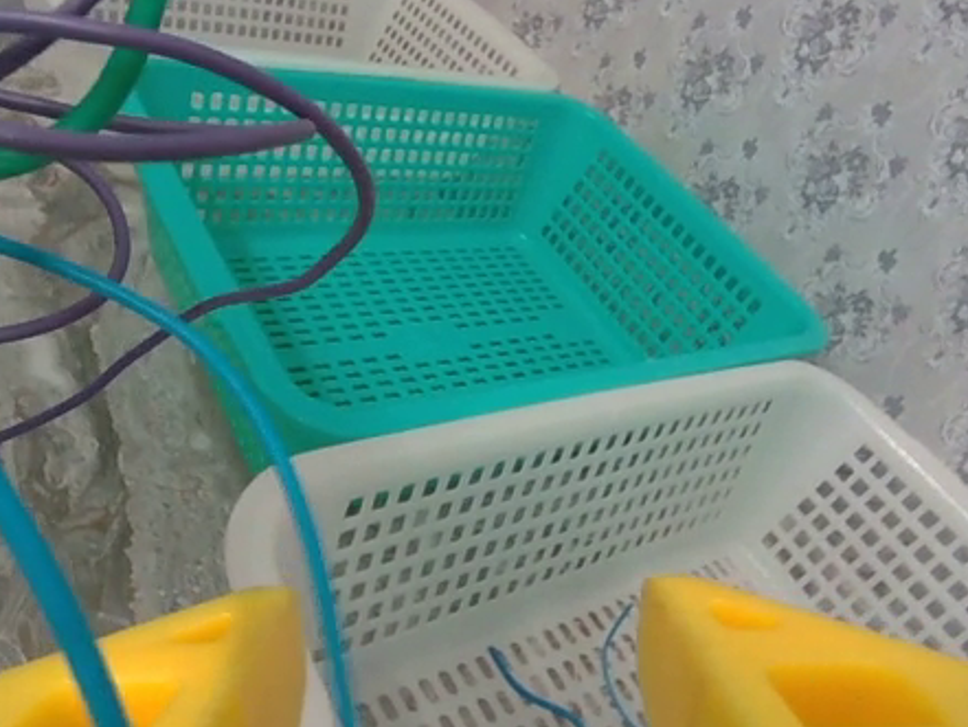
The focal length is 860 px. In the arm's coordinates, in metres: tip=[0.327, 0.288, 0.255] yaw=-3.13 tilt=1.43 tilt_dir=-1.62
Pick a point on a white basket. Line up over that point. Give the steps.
White basket: at (510, 528)
Going straight down, the gripper lands: below the image
Gap right in the image ≈ 0.090 m
Gap up in the image ≈ 0.179 m
Image right, in the arm's axes = (cos(yaw), sin(yaw)) = (cos(-3.13), sin(-3.13)) = (-1.000, -0.012)
Image up, in the arm's axes = (-sin(yaw), cos(yaw)) = (0.012, -1.000)
Move = gap right × image right + gap up × image up = 0.090 × (-1.000, -0.012) + 0.179 × (0.012, -1.000) = (-0.088, -0.180) m
Goal = tip + move = (0.327, 0.288) + (-0.088, -0.180) = (0.239, 0.108) m
Length of the move = √((-0.088)² + (-0.180)²) = 0.200 m
Lined up already (within 0.02 m)? 0.200 ≥ 0.02, so no
